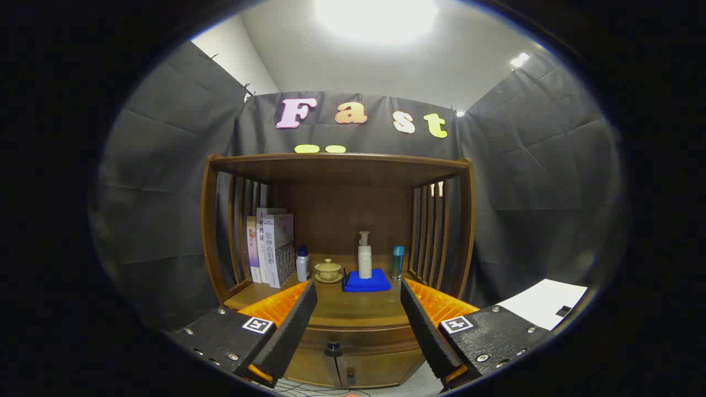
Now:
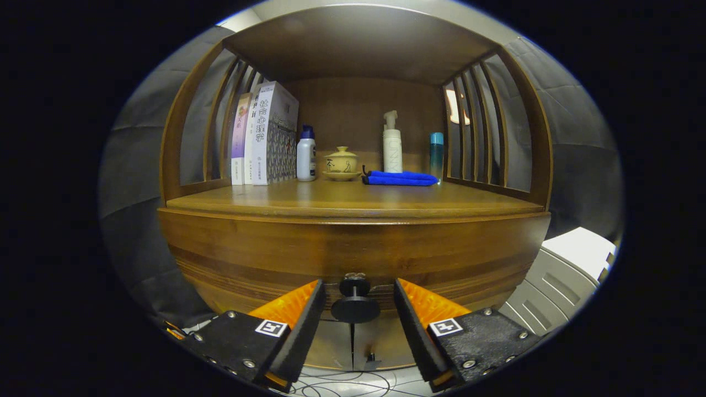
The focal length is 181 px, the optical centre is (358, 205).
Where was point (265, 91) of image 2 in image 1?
[267, 223]
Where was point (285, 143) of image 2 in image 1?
[287, 254]
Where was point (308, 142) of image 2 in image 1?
[303, 259]
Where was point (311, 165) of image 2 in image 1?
[307, 273]
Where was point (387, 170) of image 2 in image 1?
[360, 275]
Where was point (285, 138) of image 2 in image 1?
[286, 251]
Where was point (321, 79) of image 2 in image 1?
[309, 187]
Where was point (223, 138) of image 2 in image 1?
[241, 249]
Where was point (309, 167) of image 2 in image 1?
[305, 275]
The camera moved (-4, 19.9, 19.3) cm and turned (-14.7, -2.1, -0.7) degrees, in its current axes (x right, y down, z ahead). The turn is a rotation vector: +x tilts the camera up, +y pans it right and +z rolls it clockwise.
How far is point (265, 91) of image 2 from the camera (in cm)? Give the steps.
In image 1: (267, 223)
Lens distortion: too large to triangulate
Depth ~ 25.3 cm
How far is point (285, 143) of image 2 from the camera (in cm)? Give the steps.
In image 1: (287, 254)
Lens distortion: too large to triangulate
Depth ~ 37.1 cm
